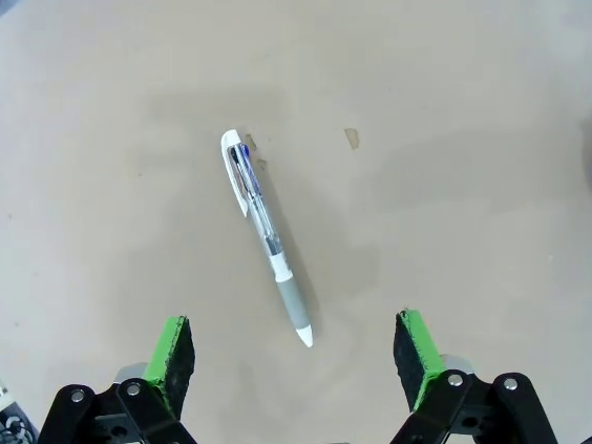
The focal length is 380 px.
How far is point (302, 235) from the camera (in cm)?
22.7
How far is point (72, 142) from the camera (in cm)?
22.0
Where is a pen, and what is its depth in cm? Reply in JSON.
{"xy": [235, 152], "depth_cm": 21.1}
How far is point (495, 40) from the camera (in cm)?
19.2
